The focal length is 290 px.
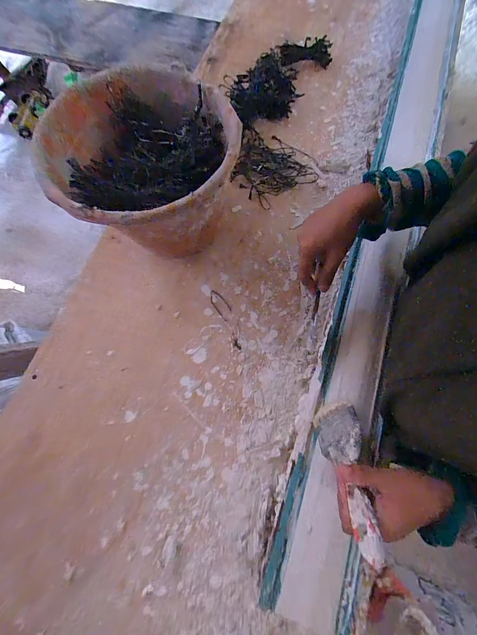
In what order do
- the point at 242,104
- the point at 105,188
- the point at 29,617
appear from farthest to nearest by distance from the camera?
the point at 242,104
the point at 29,617
the point at 105,188

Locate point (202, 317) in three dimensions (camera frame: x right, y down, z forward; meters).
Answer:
(-0.056, -0.003, 0.531)

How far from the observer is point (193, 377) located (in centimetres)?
50.7

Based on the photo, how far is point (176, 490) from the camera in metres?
0.467

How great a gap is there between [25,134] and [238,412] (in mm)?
2024

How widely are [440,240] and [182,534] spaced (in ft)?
1.843

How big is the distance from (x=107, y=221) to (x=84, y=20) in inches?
52.59

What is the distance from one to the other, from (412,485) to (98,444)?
45.0 cm

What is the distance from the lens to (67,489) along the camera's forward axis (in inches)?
19.58

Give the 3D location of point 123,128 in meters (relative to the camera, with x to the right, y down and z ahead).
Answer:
(-0.171, -0.294, 0.454)

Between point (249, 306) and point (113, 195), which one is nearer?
point (113, 195)

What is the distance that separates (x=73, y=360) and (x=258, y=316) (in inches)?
12.67

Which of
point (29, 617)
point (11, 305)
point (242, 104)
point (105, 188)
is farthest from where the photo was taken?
point (11, 305)

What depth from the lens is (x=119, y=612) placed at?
44.3cm

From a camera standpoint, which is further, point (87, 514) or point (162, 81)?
point (87, 514)

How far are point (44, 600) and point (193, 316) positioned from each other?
1.427ft

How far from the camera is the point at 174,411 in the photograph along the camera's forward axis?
0.496m

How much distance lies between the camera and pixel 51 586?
471 millimetres

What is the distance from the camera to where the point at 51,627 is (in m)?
0.452

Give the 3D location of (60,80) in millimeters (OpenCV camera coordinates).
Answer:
(-963, -1331, 1671)

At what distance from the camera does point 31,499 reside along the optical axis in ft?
1.638

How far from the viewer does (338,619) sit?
356 millimetres

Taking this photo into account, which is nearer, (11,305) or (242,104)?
(242,104)
